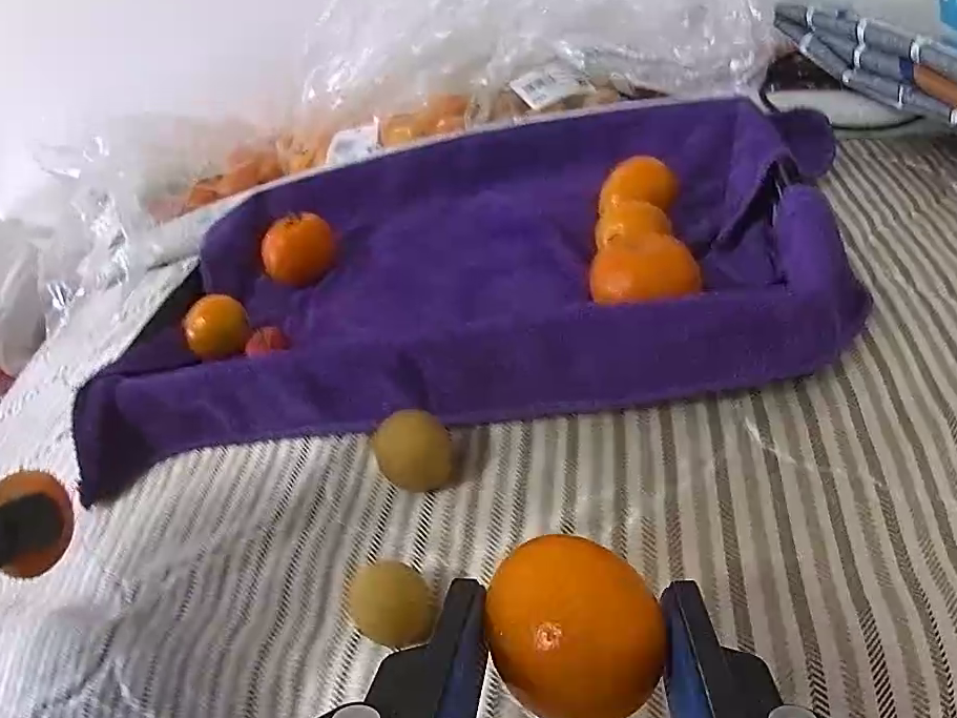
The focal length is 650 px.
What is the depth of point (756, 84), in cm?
32.2
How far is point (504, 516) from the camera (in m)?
0.199
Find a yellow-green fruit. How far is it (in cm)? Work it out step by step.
Location: (412, 446)
Opposite edges: (405, 410), (417, 491)
Size in the image = sqrt((417 - 405)^2 + (491 - 410)^2) = 82 px
Real size: about 2.7 cm
Distance from the camera = focal length * real size / size in the image = 650 * 2.7 / 82 = 21.4 cm
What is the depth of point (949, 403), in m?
0.191
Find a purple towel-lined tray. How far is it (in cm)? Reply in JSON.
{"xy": [453, 304], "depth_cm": 28.1}
